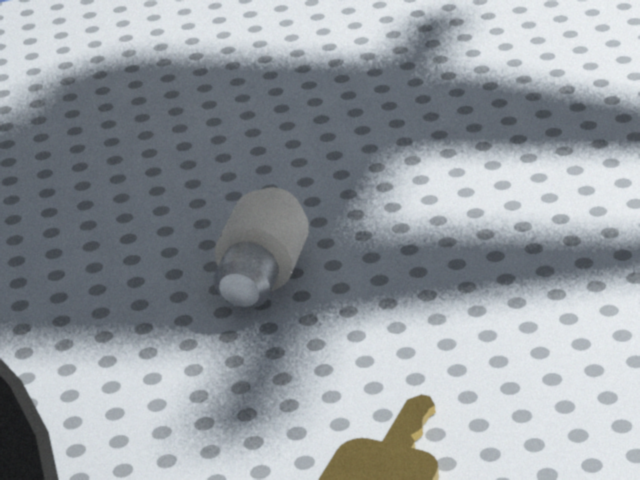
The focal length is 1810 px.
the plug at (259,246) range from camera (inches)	20
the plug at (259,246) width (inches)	1
